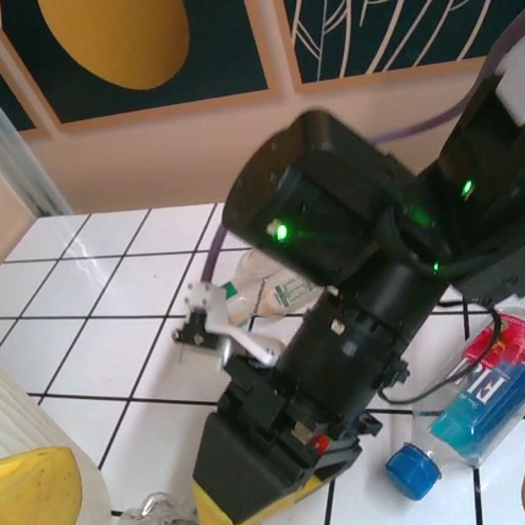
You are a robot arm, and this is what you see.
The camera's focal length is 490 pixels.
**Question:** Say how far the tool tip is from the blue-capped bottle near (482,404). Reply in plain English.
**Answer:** The Euclidean distance from the gripper fingertips to the blue-capped bottle near (482,404) is 0.257 meters.

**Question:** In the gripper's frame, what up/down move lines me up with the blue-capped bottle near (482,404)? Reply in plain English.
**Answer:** The up/down offset of the blue-capped bottle near (482,404) from the tool axis, in the gripper frame, is 0.132 meters down.

